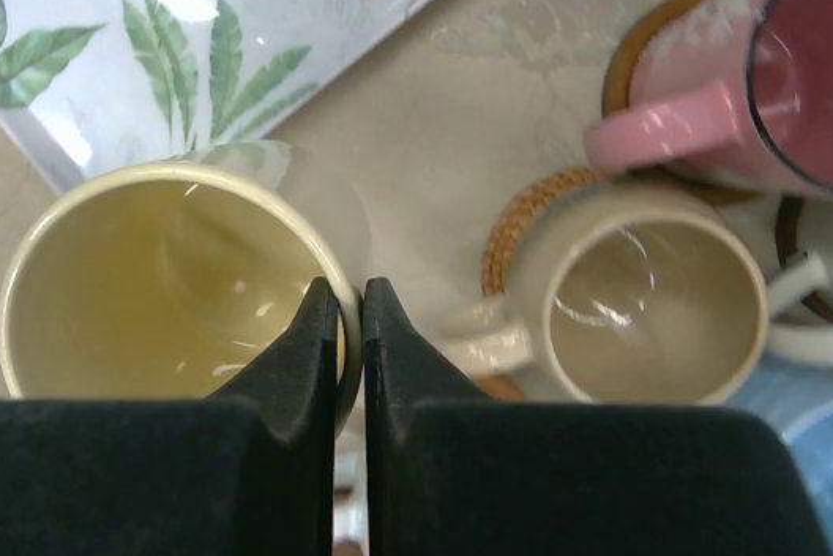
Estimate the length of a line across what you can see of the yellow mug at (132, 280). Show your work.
Physical size ≈ 7.3 cm
Edge pixels: (3, 284), (344, 274)
Apparent size = √((344 − 3)² + (284 − 274)²) = 341 px
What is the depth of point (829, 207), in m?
0.28
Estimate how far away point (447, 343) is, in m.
0.27
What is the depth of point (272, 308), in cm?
19.4
